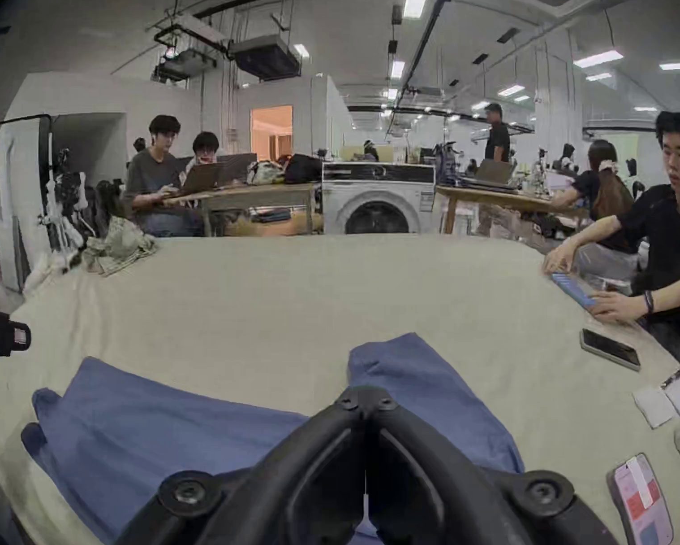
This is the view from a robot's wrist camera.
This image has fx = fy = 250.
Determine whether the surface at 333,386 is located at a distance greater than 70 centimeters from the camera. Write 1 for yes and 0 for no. 0
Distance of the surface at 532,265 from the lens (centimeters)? 66.4 centimeters
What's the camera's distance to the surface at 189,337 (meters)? 0.396 meters
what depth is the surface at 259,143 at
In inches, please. 222.2 inches
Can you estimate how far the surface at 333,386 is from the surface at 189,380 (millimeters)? 209 millimeters
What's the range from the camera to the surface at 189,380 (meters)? 0.308 meters
